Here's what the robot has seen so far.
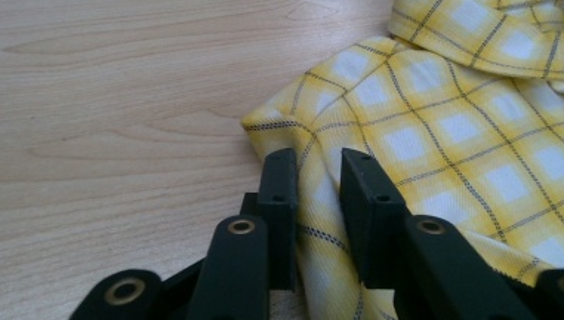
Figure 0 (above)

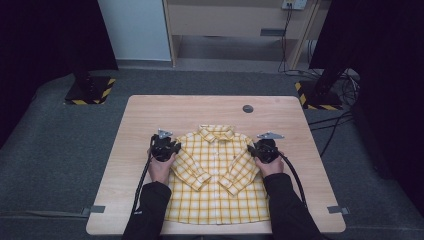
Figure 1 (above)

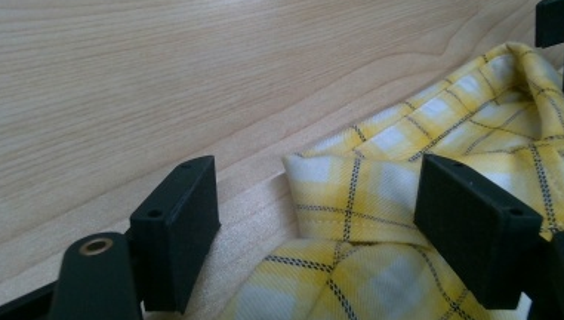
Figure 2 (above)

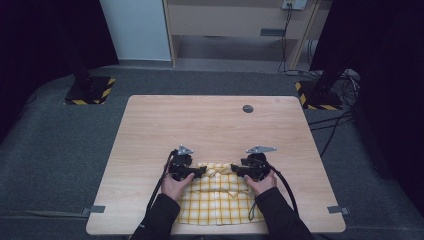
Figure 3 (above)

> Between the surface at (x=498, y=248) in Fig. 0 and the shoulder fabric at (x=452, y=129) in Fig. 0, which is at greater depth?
The shoulder fabric at (x=452, y=129) in Fig. 0
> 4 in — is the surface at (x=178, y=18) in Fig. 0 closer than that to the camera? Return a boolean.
False
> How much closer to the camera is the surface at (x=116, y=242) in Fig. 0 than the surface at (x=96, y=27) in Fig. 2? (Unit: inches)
1.2 in
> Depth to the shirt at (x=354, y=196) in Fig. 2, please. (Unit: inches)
3.8 in
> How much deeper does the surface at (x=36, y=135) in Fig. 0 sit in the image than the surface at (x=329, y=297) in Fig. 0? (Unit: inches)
1.7 in
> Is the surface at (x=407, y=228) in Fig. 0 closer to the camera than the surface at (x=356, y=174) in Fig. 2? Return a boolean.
True
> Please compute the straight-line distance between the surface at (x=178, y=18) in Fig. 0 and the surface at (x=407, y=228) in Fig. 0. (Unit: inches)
5.8 in
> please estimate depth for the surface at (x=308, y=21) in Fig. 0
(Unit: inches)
6.7 in
